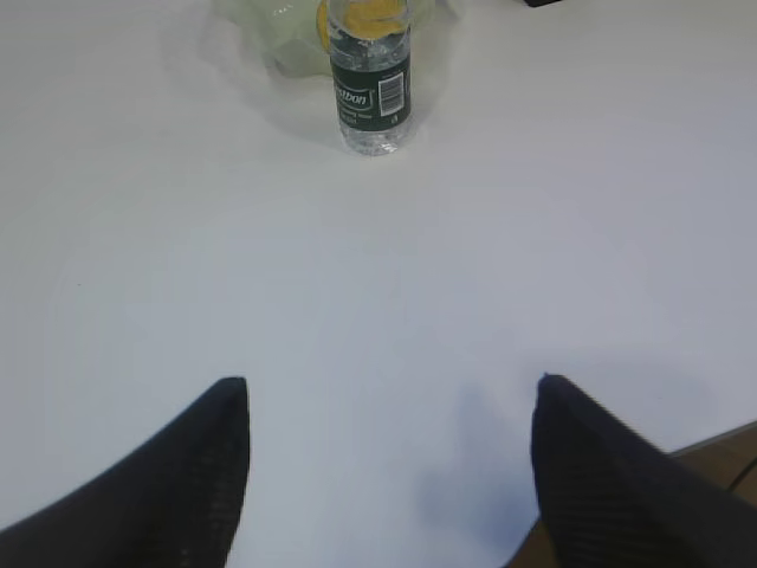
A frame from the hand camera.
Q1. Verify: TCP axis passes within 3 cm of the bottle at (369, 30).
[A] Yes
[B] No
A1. B

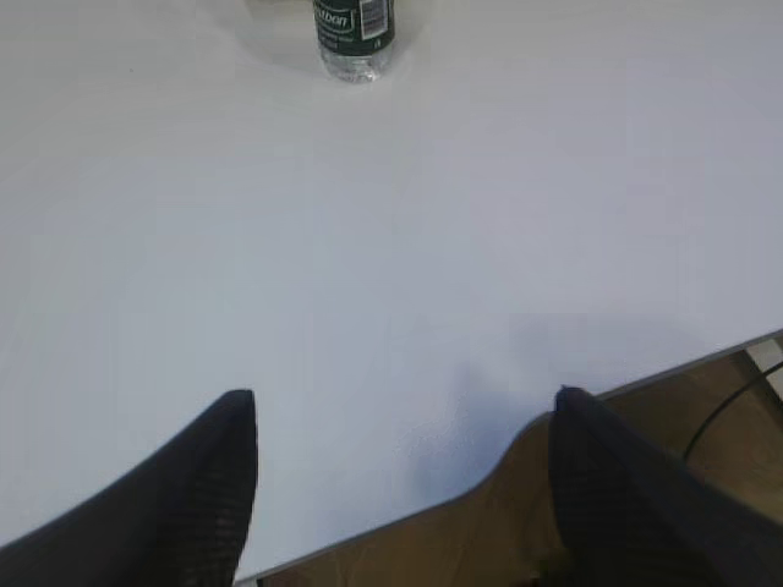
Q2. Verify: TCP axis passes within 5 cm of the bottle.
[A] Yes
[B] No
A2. B

